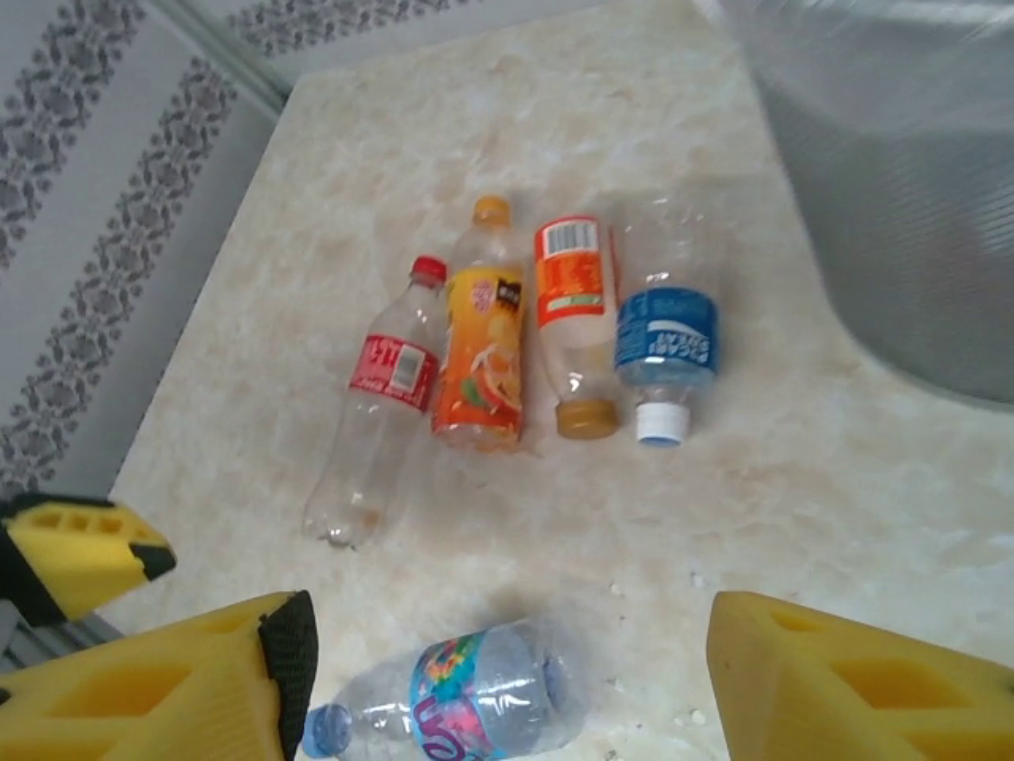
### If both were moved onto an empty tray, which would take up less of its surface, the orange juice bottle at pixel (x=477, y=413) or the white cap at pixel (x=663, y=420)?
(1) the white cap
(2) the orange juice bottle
(1)

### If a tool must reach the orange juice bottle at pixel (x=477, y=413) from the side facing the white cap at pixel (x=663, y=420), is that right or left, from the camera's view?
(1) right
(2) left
(1)

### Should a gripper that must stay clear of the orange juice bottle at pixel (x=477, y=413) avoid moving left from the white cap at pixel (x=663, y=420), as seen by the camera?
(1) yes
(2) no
(1)

